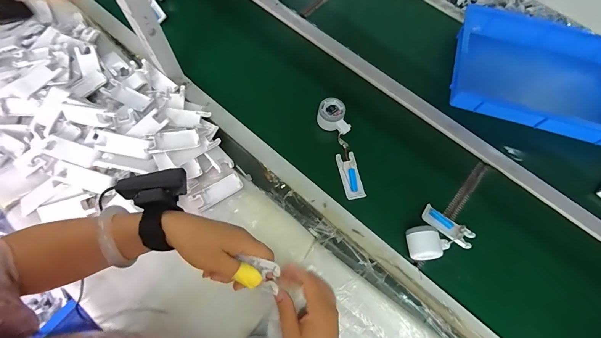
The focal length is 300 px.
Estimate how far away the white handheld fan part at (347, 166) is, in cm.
64.6
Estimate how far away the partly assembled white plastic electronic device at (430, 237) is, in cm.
57.8
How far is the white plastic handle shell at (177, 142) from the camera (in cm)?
60.0
